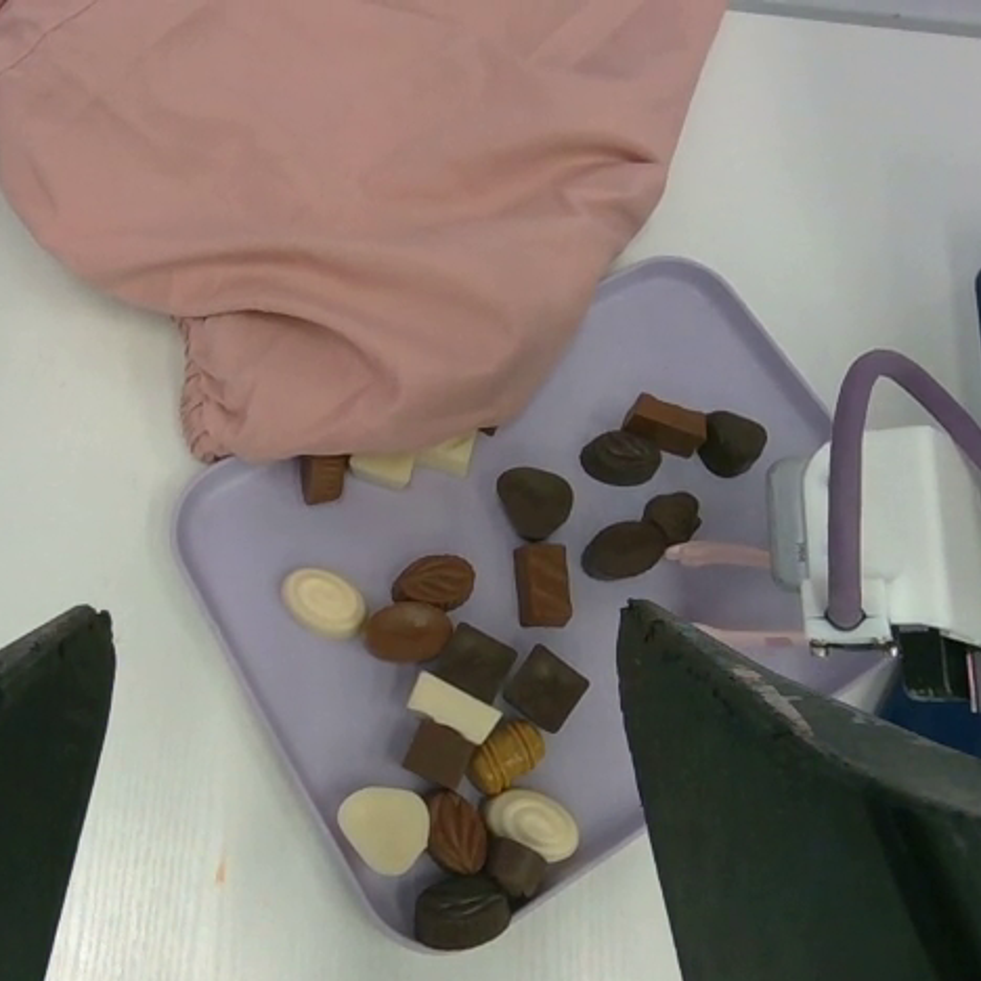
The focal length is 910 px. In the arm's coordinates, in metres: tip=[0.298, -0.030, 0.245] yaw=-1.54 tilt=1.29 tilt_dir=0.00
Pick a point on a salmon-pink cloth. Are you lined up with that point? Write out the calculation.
Salmon-pink cloth: at (344, 177)
Spot straight below the gripper: (322, 780)
Offset right in the picture ≈ 0.005 m
Offset up in the picture ≈ 0.262 m
Picture right, in the arm's axes = (cos(yaw), sin(yaw)) = (cos(-1.54), sin(-1.54)) = (0.031, -1.000)
Picture up, in the arm's axes = (-sin(yaw), cos(yaw)) = (1.000, 0.031)
Move = offset right × picture right + offset up × picture up = 0.005 × (0.031, -1.000) + 0.262 × (1.000, 0.031) = (0.262, 0.003) m
New position = tip + move = (0.298, -0.030) + (0.262, 0.003) = (0.560, -0.027) m
Length of the move = √(0.262² + 0.003²) = 0.262 m
Lined up (within 0.02 m)? 0.262 ≥ 0.02, so no
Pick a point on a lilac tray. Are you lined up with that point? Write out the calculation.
Lilac tray: at (671, 340)
Spot straight below the gripper: (322, 780)
Offset right in the picture ≈ 0.173 m
Offset up in the picture ≈ 0.213 m
Picture right, in the arm's axes = (cos(yaw), sin(yaw)) = (cos(-1.54), sin(-1.54)) = (0.031, -1.000)
Picture up, in the arm's axes = (-sin(yaw), cos(yaw)) = (1.000, 0.031)
Move = offset right × picture right + offset up × picture up = 0.173 × (0.031, -1.000) + 0.213 × (1.000, 0.031) = (0.218, -0.166) m
New position = tip + move = (0.298, -0.030) + (0.218, -0.166) = (0.516, -0.196) m
Length of the move = √(0.218² + (-0.166)²) = 0.274 m
Lined up (within 0.02 m)? 0.274 ≥ 0.02, so no
